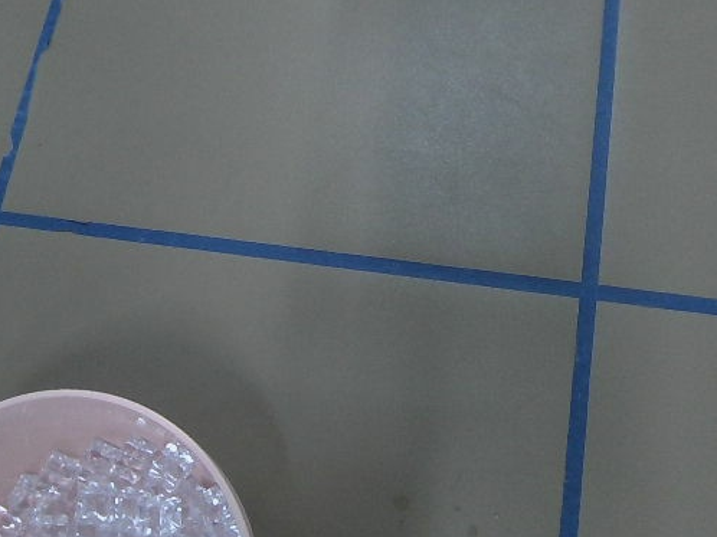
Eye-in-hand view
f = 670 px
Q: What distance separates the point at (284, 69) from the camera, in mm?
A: 474
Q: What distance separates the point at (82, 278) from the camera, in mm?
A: 444
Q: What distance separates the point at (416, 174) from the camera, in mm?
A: 445
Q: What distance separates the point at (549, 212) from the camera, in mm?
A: 431
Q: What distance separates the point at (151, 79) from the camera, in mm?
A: 481
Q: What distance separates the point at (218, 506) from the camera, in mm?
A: 358
